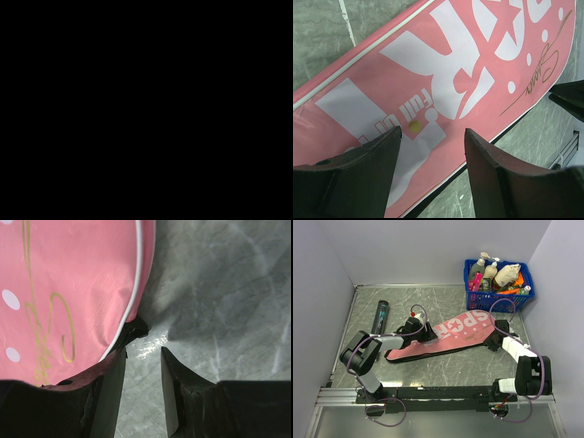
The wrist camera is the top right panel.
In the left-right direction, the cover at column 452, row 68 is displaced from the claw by 2cm to the right.
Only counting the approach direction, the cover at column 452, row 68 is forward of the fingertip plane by 6cm.
